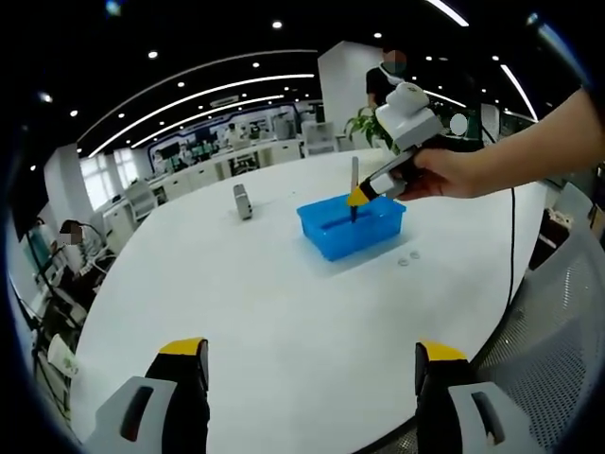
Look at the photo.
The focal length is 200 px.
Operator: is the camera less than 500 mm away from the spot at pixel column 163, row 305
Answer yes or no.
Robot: yes
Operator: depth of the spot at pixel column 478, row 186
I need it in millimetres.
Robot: 162 mm
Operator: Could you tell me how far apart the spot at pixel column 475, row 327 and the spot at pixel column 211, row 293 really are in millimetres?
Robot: 382 mm
